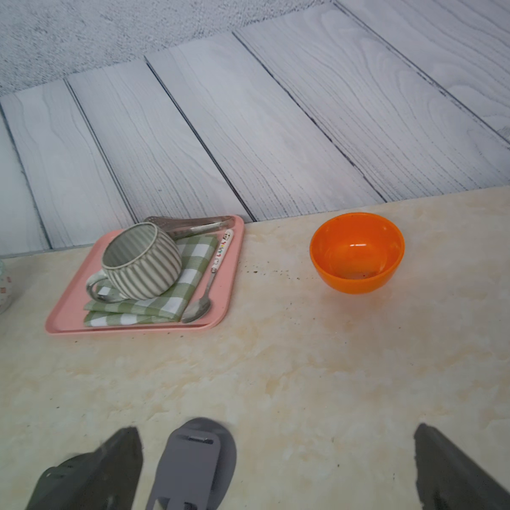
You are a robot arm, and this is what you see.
Does the spoon at (197,309) appear on the left or right relative to the tool tip? Left
Robot, how far are your fingertips from the striped cup? 33.7 cm
What forward advance puts the fingertips level with the spoon at (197,309)? 26.4 cm
